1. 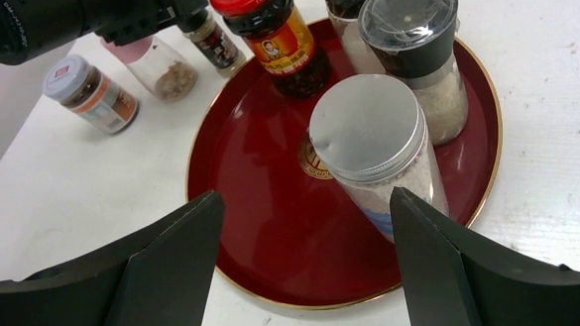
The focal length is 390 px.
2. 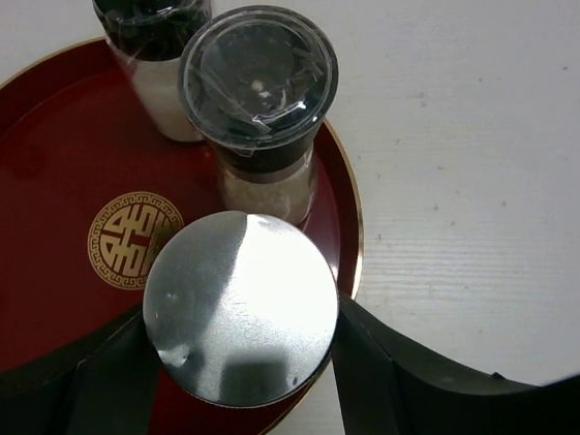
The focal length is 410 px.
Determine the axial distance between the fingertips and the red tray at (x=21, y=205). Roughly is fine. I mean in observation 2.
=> 0.13 m or so.
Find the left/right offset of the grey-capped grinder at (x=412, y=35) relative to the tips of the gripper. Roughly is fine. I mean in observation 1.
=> Roughly 0.06 m right for the grey-capped grinder at (x=412, y=35).
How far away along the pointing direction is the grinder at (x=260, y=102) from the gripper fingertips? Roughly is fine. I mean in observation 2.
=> That'd be 0.06 m.
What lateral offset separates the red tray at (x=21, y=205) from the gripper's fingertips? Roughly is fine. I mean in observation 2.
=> Something like 0.17 m left.
